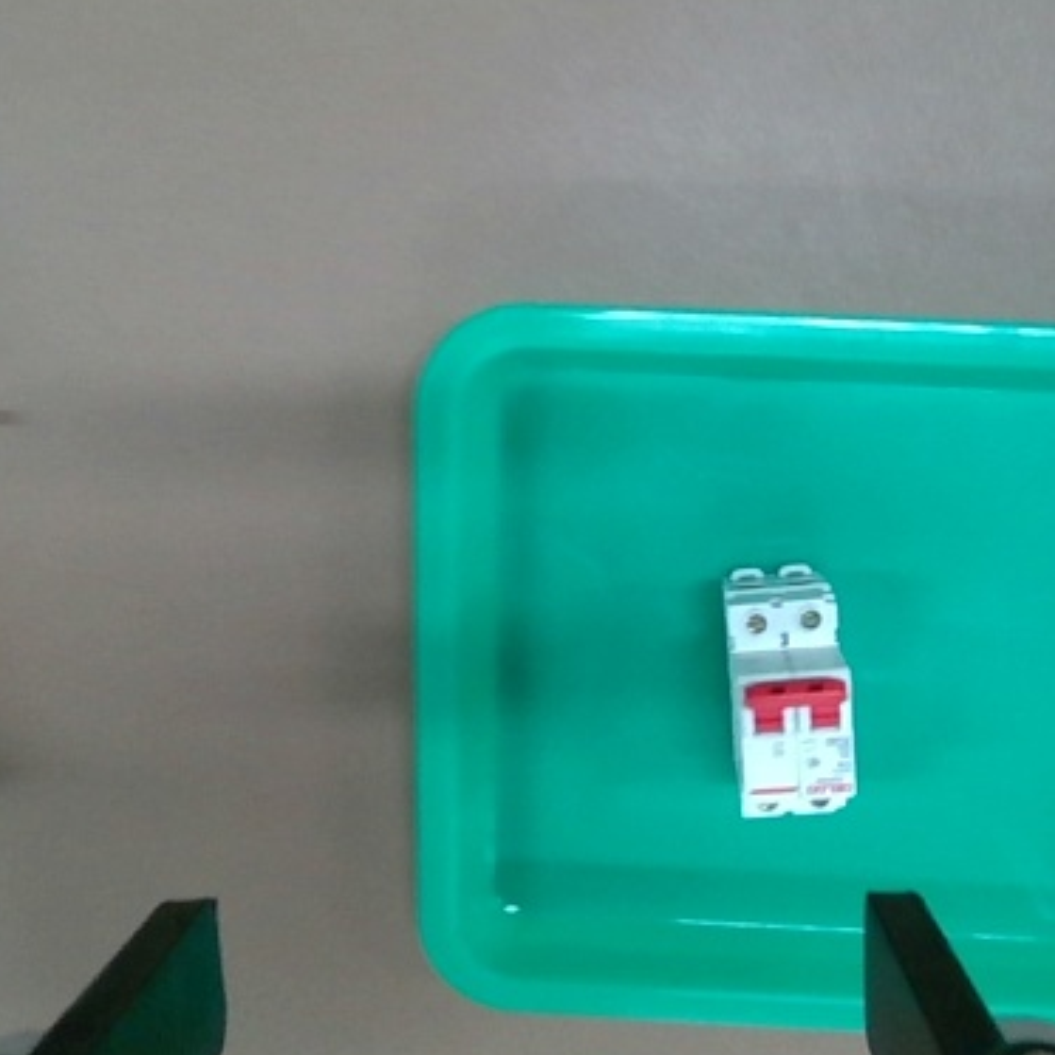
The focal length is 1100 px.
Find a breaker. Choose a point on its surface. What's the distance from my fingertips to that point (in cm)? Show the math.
Where the fingertips would meet: pixel (542, 915), depth ≈ 16.4 cm
Breaker: pixel (787, 733), depth ≈ 34.3 cm
Forward = object depth - fingertip depth = 34.3 - 16.4 = 17.9 cm
Right of the fingertips ≈ 6.5 cm
Down from the fingertips ≈ 0.8 cm
Straight-line distance = √(forward² + right² + down²) = √(17.9² + 6.5² + 0.8²) = 19.1 cm
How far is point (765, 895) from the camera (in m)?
0.429
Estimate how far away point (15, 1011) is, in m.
0.456
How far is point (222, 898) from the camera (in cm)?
44.0
